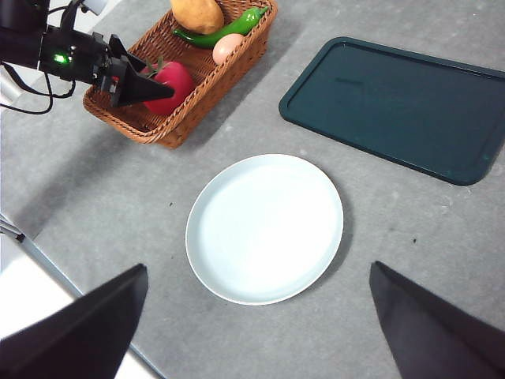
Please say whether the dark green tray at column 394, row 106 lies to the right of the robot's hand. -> yes
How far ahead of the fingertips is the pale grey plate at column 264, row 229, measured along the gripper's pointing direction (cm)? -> 26.3cm.
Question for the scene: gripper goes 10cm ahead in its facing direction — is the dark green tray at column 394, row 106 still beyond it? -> yes
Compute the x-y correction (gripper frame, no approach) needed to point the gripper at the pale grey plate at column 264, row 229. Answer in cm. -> You'd move 0.7cm right and 12.2cm down.
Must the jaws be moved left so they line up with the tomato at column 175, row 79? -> yes
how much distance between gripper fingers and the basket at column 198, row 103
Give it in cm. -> I'd put it at 41.4cm.
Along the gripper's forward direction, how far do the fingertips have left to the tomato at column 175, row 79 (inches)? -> Approximately 16.5in.
